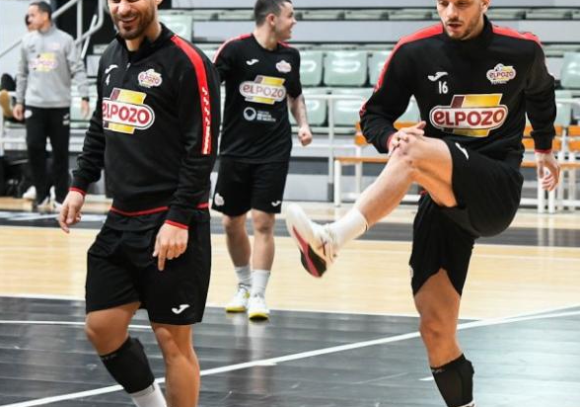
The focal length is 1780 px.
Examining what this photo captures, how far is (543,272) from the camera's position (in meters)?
13.4

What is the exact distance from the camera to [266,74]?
10.8 m

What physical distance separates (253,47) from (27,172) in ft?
36.8

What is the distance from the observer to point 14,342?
972 cm

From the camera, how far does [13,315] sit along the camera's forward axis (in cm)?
1090

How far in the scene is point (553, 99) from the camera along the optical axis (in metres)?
6.42

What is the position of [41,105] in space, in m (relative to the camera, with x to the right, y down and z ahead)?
(-2.52, -1.00, 18.30)

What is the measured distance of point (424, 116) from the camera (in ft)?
20.4

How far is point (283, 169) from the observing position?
10.9m

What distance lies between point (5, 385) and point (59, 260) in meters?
6.15

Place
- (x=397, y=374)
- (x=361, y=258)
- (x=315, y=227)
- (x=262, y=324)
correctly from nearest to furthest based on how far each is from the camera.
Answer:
(x=315, y=227), (x=397, y=374), (x=262, y=324), (x=361, y=258)

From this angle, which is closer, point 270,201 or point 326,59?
point 270,201

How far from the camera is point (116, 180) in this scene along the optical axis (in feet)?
20.4

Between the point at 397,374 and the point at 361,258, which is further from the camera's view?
the point at 361,258

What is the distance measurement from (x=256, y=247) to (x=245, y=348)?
4.85 feet

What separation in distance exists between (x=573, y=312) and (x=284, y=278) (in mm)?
2914

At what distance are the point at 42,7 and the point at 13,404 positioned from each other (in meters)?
10.5

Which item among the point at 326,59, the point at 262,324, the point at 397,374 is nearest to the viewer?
the point at 397,374

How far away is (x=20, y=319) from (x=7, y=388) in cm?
257

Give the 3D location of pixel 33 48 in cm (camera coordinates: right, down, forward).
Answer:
(-257, -155, 1807)

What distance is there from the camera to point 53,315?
1087 cm

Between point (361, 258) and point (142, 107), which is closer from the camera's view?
point (142, 107)

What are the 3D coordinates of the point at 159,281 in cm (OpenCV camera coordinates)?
(-44, 26, 607)
